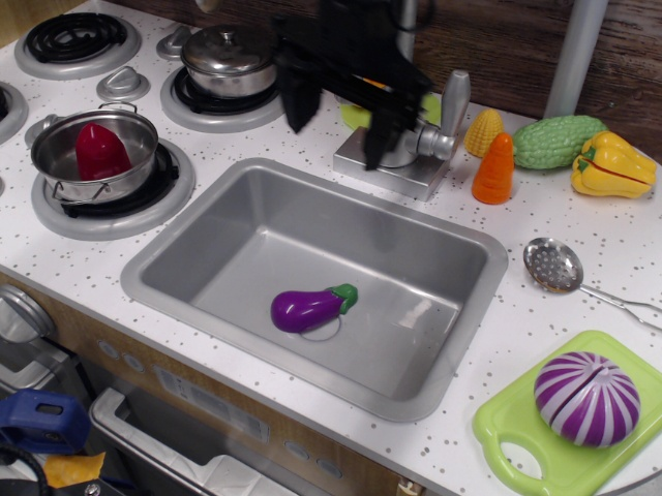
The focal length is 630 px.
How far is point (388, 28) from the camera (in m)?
0.337
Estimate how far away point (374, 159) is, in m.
0.367
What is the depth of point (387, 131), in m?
0.344
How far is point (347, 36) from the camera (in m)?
0.319
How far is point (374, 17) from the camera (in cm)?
31.6
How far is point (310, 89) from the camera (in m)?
0.385
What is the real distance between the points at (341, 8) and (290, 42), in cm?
5.9
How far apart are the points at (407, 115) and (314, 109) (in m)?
0.083
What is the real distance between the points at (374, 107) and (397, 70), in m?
0.023
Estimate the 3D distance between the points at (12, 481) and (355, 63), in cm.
25.3
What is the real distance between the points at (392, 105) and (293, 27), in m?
0.073
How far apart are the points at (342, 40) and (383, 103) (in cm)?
4.0
